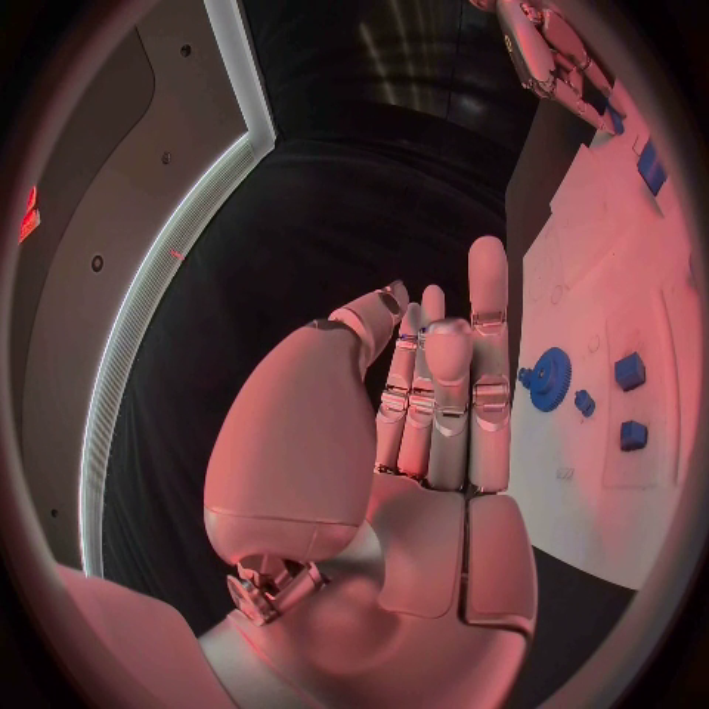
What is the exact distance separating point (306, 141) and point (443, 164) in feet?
3.041

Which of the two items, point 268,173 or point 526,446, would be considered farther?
point 268,173

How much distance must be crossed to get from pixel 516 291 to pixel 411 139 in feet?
3.435

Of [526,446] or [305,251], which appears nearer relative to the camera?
[526,446]

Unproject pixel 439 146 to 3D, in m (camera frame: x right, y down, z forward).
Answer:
(0.465, -0.947, 0.840)

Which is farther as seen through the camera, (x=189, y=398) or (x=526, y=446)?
(x=189, y=398)

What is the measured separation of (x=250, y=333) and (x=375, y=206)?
0.667m

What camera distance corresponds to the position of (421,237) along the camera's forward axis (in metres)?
0.706

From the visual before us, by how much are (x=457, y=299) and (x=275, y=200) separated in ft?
3.166

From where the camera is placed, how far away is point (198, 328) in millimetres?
736

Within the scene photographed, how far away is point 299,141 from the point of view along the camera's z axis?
3.542 ft

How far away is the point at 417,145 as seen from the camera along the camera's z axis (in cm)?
86.8

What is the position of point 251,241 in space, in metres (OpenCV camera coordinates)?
(-0.505, -0.441, 0.828)

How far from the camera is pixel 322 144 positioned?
3.320ft

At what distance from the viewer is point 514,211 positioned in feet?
1.335

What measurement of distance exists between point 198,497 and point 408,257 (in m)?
1.069

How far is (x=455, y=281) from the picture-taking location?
635 mm

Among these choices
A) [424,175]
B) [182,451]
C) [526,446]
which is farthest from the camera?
[424,175]

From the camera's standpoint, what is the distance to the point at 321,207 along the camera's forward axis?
81.8 centimetres

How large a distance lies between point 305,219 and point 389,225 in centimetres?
37.8

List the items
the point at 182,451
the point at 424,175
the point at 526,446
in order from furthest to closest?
1. the point at 424,175
2. the point at 182,451
3. the point at 526,446

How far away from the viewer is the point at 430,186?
78.9 cm

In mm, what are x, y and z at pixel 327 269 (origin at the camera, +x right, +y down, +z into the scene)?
(-111, -257, 712)
